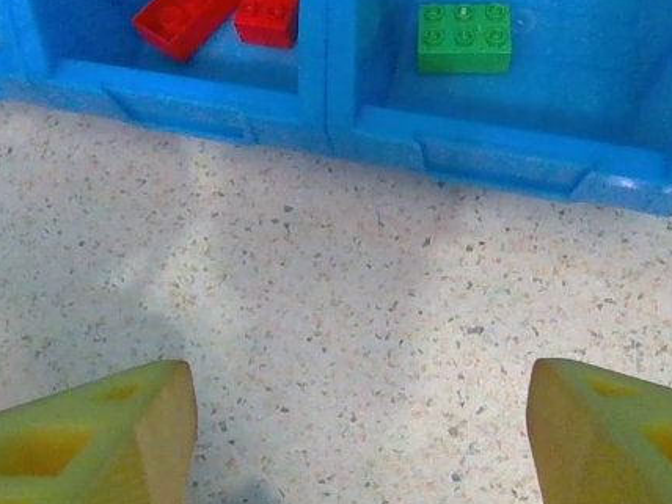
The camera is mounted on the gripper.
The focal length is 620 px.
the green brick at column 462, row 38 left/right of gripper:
Right.
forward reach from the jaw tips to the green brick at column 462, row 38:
25 cm.
